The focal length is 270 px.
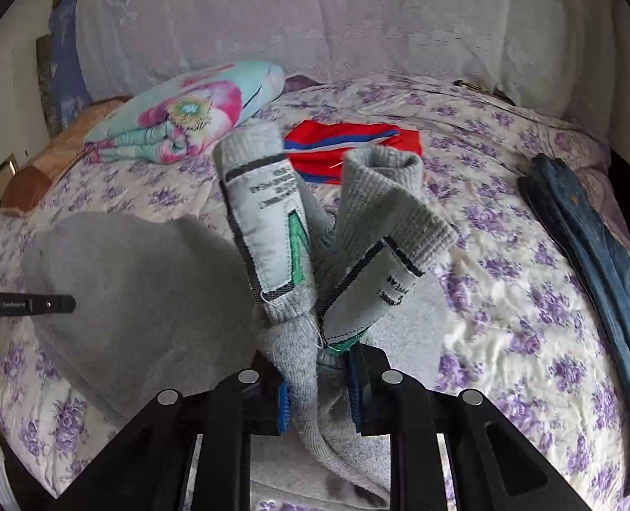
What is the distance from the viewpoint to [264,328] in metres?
0.084

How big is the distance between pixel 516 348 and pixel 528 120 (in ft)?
2.016

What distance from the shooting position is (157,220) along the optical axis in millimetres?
326

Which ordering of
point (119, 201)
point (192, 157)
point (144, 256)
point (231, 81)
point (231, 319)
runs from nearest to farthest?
point (231, 319)
point (144, 256)
point (119, 201)
point (192, 157)
point (231, 81)

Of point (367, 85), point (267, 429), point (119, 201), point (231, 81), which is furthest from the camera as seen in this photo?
point (367, 85)

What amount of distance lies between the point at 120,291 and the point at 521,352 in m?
0.421

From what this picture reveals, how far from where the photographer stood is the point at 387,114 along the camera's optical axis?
21.36 inches

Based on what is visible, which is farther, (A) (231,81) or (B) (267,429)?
(A) (231,81)

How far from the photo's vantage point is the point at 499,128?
468mm

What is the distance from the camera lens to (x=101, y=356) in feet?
0.629

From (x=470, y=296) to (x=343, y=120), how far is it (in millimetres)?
454

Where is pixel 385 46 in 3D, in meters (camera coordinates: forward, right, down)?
(0.512, 0.177, -0.534)

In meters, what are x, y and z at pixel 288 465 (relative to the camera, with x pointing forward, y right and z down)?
(0.144, -0.020, 0.147)

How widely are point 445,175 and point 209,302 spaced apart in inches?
16.53

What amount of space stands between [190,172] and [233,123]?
0.181 metres

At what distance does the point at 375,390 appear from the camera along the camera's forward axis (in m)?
0.073

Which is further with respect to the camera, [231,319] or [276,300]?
[231,319]

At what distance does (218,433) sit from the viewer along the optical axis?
53 mm

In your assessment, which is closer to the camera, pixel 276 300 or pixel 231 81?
pixel 276 300

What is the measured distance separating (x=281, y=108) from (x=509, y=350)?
686 mm

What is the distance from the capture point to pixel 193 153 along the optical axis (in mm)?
434

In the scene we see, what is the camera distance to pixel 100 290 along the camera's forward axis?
22.5 centimetres

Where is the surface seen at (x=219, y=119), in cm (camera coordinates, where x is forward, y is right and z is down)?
(45.2, -18.8, -26.6)
